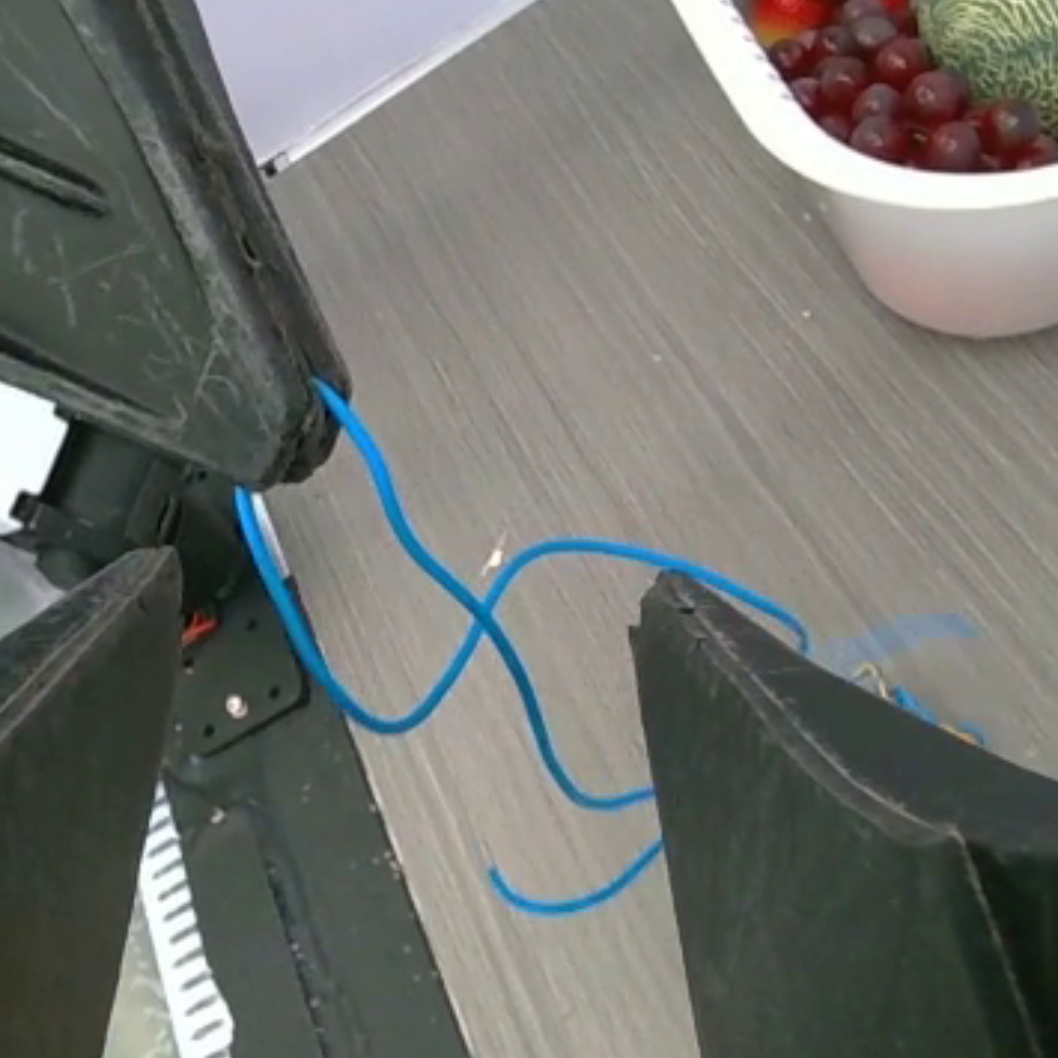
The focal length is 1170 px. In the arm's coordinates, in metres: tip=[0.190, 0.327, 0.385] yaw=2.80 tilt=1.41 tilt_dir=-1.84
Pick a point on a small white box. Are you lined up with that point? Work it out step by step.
Small white box: at (979, 254)
Going straight down, the gripper lands at: (793, 936)
Offset right in the image ≈ 0.114 m
Offset up in the image ≈ 0.220 m
Image right, in the arm's axes = (cos(yaw), sin(yaw)) = (cos(2.80), sin(2.80)) = (-0.942, 0.335)
Image up, in the arm's axes = (-sin(yaw), cos(yaw)) = (-0.335, -0.942)
Move = offset right × image right + offset up × image up = 0.114 × (-0.942, 0.335) + 0.220 × (-0.335, -0.942) = (-0.181, -0.169) m
Goal = tip + move = (0.190, 0.327) + (-0.181, -0.169) = (0.009, 0.158) m
Distance to move = √((-0.181)² + (-0.169)²) = 0.248 m
Lined up (within 0.02 m)? 0.248 ≥ 0.02, so no
